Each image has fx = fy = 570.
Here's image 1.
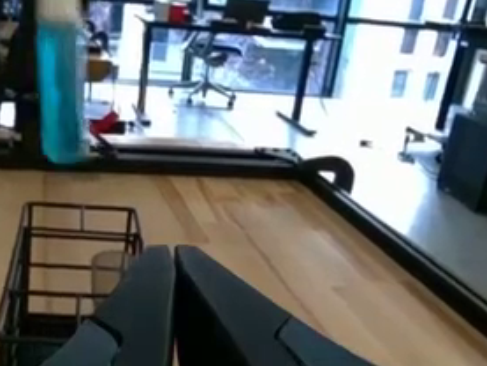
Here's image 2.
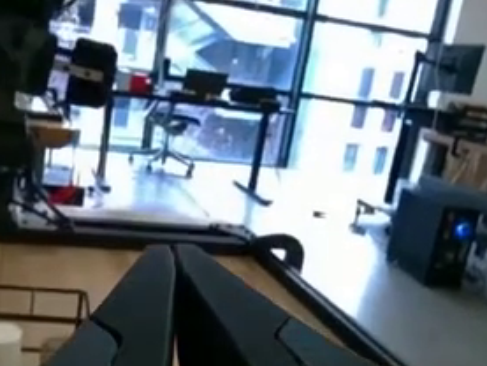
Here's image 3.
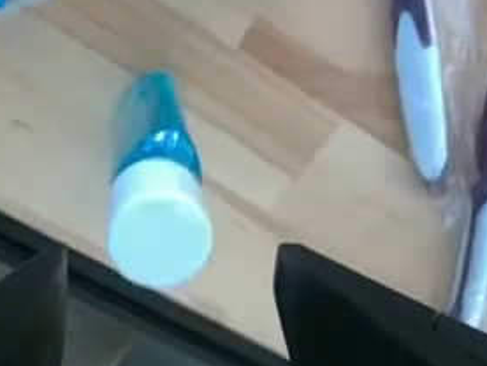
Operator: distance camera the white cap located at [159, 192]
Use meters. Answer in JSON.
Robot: {"estimate_m": 0.11}
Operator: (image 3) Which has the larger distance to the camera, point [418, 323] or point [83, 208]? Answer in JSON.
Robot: {"estimate": "point [83, 208]"}
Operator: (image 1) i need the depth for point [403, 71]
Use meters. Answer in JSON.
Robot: {"estimate_m": 5.05}
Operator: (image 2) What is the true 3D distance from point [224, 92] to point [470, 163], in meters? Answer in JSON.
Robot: {"estimate_m": 1.67}
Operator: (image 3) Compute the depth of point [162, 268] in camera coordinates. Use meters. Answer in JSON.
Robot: {"estimate_m": 0.12}
